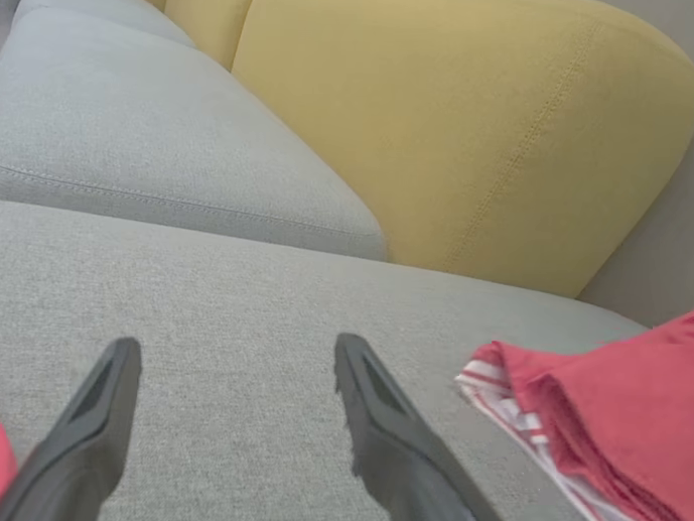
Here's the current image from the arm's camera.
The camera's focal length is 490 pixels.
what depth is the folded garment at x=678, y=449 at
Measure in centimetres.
27.5
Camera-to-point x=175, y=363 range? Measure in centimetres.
22.9
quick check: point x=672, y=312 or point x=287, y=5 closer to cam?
point x=672, y=312
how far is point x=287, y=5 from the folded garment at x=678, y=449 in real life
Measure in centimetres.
121.4
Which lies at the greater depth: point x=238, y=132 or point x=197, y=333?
point x=238, y=132
